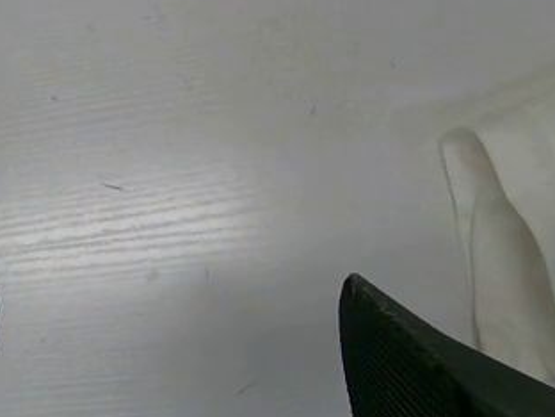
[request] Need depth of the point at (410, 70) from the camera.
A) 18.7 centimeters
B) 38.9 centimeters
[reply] B) 38.9 centimeters
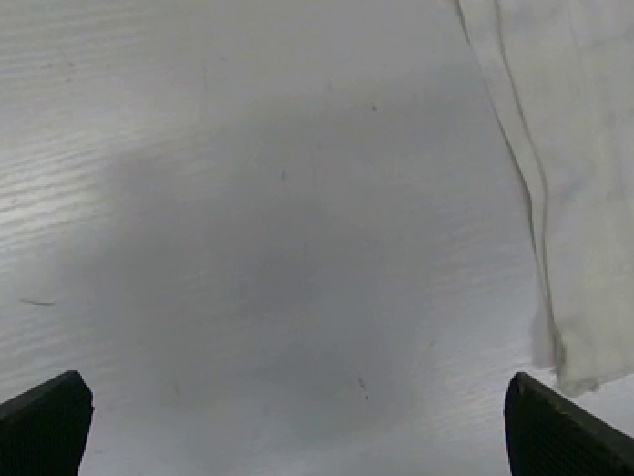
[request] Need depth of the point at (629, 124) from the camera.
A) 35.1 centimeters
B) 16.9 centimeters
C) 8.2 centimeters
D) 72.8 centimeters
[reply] A) 35.1 centimeters
